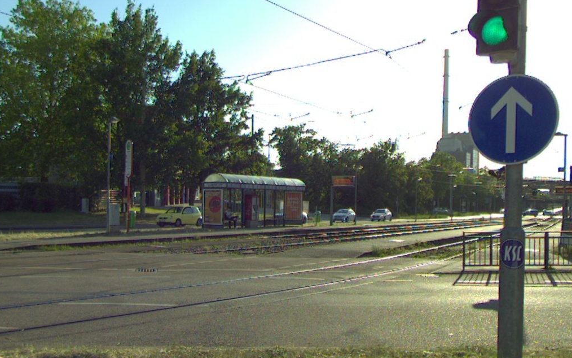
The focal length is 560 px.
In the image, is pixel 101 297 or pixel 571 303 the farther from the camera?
pixel 571 303

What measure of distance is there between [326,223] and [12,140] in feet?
88.8

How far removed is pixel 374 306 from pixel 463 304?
1.51 metres

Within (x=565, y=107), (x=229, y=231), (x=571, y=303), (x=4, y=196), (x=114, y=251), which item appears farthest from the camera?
(x=4, y=196)

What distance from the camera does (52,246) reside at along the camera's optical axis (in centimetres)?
1673

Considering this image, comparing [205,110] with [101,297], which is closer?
[101,297]

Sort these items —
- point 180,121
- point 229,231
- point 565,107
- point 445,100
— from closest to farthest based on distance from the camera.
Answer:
point 565,107 → point 445,100 → point 229,231 → point 180,121

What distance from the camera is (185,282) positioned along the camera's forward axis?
33.6 ft

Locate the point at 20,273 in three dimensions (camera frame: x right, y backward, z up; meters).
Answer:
(-5.44, -10.78, -1.85)

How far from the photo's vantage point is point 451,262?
611 inches

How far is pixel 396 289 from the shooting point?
1047 cm

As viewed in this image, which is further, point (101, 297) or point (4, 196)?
point (4, 196)

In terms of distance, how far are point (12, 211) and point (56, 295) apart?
28196 millimetres

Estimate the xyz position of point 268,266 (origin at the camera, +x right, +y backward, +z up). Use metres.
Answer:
(-0.44, -13.13, -2.00)

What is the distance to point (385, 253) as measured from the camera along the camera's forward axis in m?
17.8

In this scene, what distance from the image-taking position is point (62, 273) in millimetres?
10961

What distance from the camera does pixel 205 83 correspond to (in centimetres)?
4968

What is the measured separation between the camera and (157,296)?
28.8 feet

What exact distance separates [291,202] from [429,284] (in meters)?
27.8

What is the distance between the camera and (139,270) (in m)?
11.9

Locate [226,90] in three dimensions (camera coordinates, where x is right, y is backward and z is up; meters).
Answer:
(-5.85, -53.52, 8.22)

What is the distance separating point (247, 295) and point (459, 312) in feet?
10.6

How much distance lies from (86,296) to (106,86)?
35.4m
